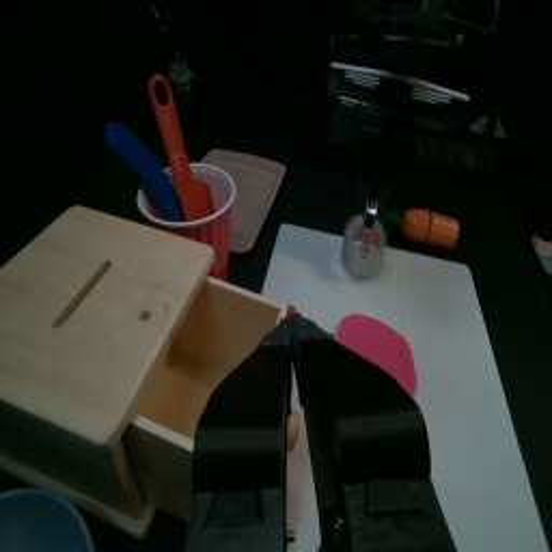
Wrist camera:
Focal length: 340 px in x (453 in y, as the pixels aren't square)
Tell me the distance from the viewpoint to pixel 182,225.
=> 33 cm
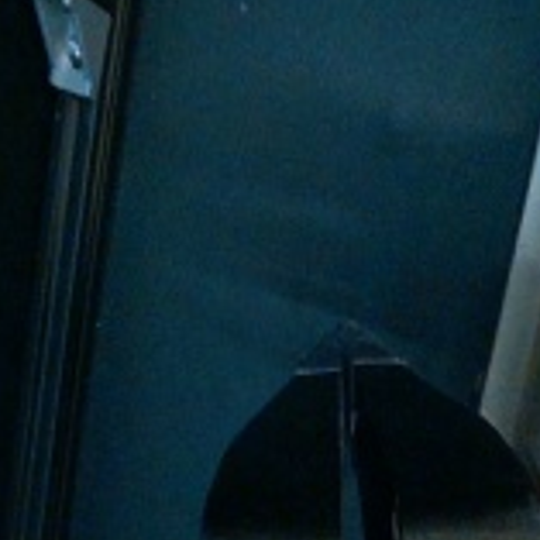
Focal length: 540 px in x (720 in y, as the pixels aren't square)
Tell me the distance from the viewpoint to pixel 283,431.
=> 9 cm
